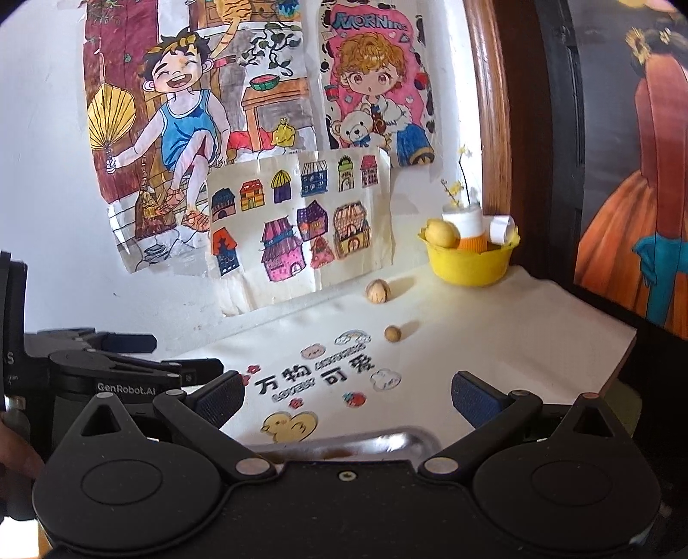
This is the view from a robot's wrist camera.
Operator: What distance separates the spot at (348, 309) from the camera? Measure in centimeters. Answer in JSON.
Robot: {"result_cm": 61.2}
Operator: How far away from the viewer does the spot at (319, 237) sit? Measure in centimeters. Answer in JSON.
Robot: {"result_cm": 58.2}
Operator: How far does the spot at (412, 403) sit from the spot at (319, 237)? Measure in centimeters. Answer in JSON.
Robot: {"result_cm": 33.8}
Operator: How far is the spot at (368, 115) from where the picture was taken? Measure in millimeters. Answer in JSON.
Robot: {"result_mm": 541}
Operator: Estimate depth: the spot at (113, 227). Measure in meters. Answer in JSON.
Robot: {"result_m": 0.400}
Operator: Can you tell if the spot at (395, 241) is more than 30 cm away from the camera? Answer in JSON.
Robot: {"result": true}
